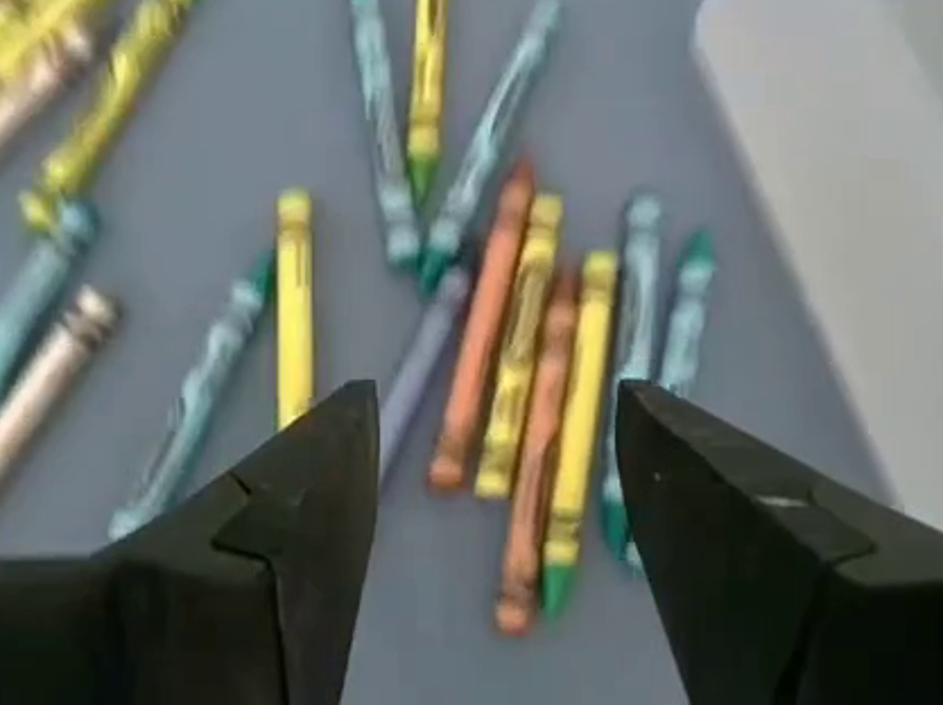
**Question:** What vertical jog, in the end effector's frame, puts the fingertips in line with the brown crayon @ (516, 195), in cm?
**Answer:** up by 1.1 cm

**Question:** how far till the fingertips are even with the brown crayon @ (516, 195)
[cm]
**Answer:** approximately 9.5 cm

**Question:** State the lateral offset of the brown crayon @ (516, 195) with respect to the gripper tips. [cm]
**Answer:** right by 1.1 cm

